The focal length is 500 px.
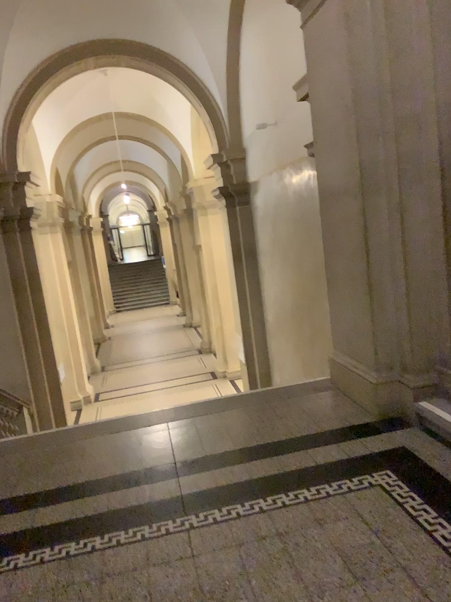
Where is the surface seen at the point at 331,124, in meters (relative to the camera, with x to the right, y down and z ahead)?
(0.72, -1.20, 3.42)

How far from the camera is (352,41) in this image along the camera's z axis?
3.11 metres

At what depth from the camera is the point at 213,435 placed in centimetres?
349

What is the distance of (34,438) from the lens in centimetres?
384

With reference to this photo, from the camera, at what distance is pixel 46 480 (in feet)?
10.3

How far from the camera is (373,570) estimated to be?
6.61 feet

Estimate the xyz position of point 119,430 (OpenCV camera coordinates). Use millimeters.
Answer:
(-795, 976, 3776)

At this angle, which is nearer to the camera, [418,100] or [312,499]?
[312,499]

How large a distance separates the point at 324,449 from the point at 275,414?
0.69 meters

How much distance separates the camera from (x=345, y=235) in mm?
3561

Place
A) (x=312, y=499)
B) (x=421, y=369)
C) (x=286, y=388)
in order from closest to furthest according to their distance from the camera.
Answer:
(x=312, y=499) < (x=421, y=369) < (x=286, y=388)

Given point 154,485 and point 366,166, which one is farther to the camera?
point 366,166

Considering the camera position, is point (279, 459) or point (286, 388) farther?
point (286, 388)

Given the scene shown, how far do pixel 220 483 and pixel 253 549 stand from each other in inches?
25.1

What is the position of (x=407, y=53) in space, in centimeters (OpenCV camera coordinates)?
(106, -145, 293)

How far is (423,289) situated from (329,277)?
86cm

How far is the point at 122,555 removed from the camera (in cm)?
233

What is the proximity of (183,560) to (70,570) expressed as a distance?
52 centimetres

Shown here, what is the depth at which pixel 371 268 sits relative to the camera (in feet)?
11.0

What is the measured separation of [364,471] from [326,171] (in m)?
2.02

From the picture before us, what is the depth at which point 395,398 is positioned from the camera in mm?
3289

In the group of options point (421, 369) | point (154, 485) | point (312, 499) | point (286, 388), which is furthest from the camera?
point (286, 388)

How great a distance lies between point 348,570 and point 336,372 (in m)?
2.12
